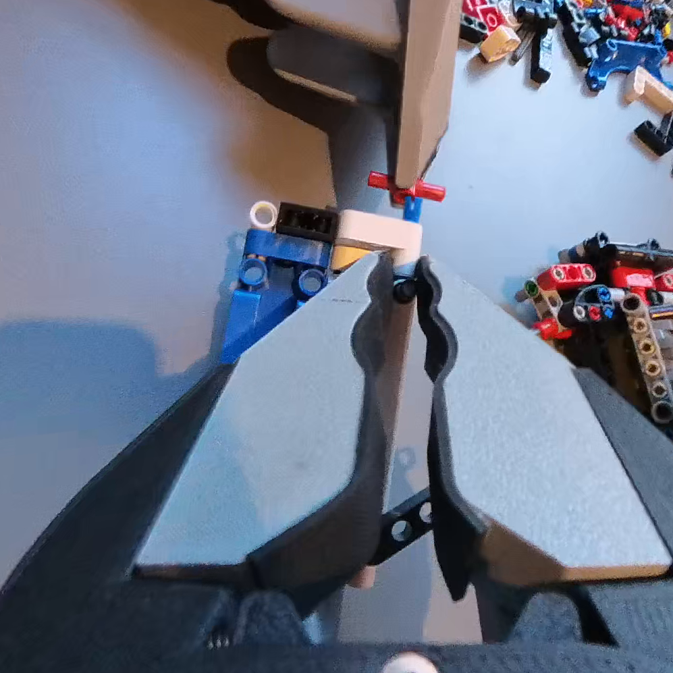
Q1. Given the point at <460, 408> and the point at <536, 292>, return the one farther from the camera.
A1. point at <536, 292>

Q2. What depth would a depth sensor at the camera report for the point at <12, 186> (inches)? Digits only.
A2. 6.5

Q3. Could you estimate how far the point at <628, 109> is from the camera (inches)? Digits only.
A3. 11.4

Q4. How much distance separates the camera from the point at <462, 637> (inches)? Digits only.
A4. 6.6

Q5. In this picture, how far from the camera is the point at <211, 254> (inches)? Digits only.
A5. 7.1

Q6. How much is the distance from the point at <462, 637> to the point at <460, 408> (inches)? Digits only.
A6. 4.6

Q7. Report the depth value at the point at <558, 362>. Measure in inches. Digits only.
A7. 3.6

